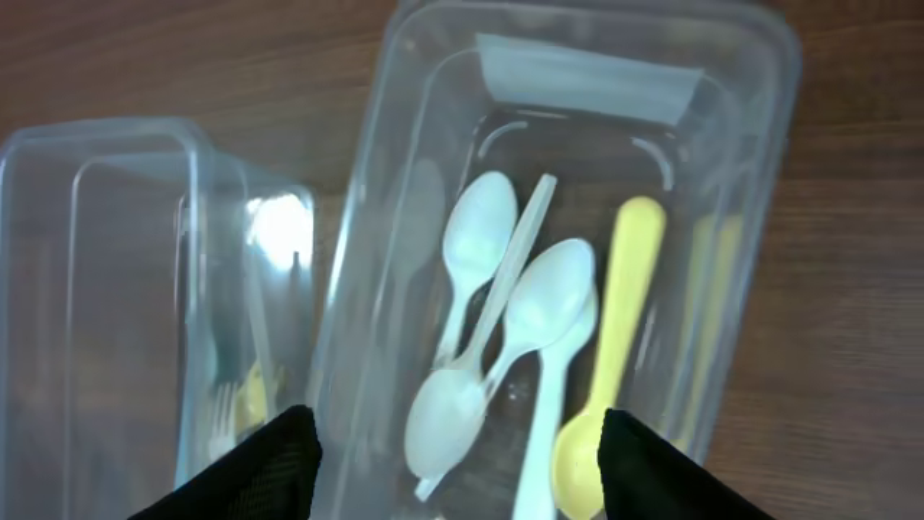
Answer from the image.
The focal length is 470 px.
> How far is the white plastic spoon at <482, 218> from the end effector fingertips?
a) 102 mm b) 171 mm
b) 171 mm
